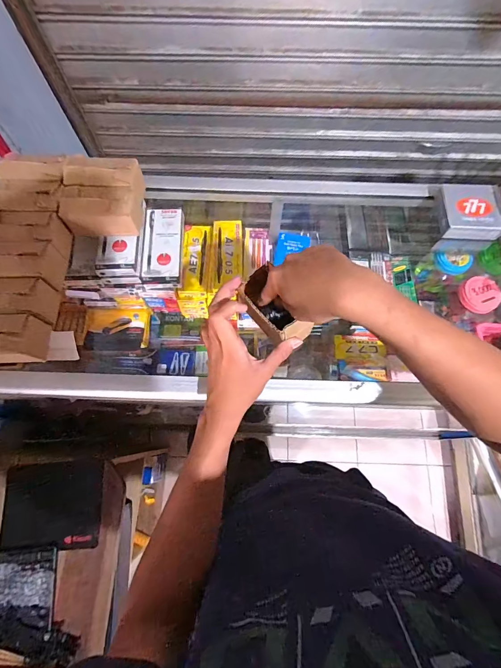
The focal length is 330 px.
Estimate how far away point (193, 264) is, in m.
0.64
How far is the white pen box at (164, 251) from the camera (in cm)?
60.6
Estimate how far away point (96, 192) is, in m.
0.47
